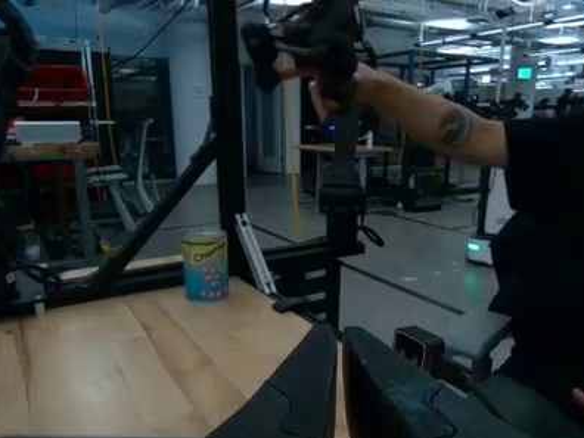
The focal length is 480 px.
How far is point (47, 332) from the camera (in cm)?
60.8
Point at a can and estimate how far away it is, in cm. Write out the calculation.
Pixel: (202, 242)
Opposite edges: (205, 230), (205, 301)
Apparent span = 301 - 230 = 71 px
Real span ≈ 10.4 cm
Distance = focal length · real span / apparent span = 480 · 10.4 / 71 = 70.3 cm
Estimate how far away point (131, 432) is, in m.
0.409
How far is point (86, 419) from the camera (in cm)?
42.9
